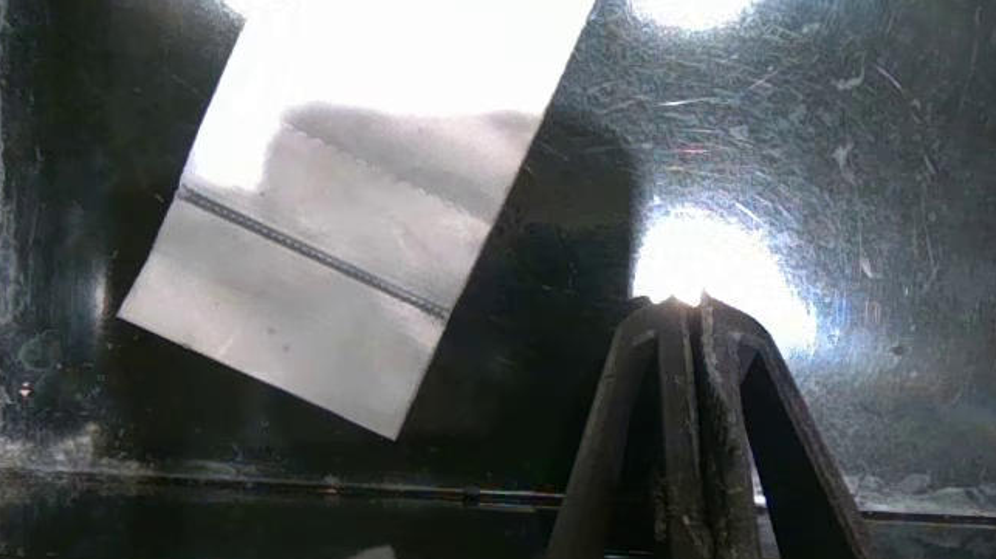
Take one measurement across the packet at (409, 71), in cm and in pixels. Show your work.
Actual size ~ 4.0 cm
Endpoints: (259, 2), (538, 130)
Apparent size = sqrt((538 - 259)**2 + (130 - 2)**2) = 307 px
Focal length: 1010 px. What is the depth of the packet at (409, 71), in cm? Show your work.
Depth = focal length * actual size / apparent size = 1010 * 4.0 / 307 = 13.2 cm
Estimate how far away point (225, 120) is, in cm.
13.4
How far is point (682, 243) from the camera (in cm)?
13.9
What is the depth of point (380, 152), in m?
0.135
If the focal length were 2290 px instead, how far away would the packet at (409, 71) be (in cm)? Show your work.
Depth = focal length * actual size / apparent size = 2290 * 4.0 / 307 = 29.8 cm
